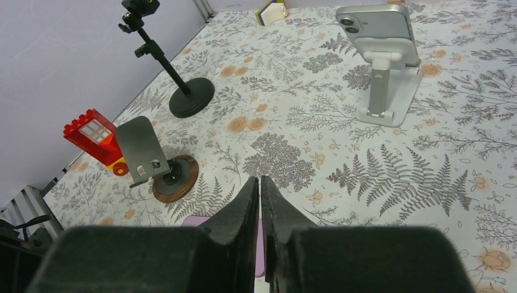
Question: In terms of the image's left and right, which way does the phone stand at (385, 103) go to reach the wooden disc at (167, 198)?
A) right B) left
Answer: B

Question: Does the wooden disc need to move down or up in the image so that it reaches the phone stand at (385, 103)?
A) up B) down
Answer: A

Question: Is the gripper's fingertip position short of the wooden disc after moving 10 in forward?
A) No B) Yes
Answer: A

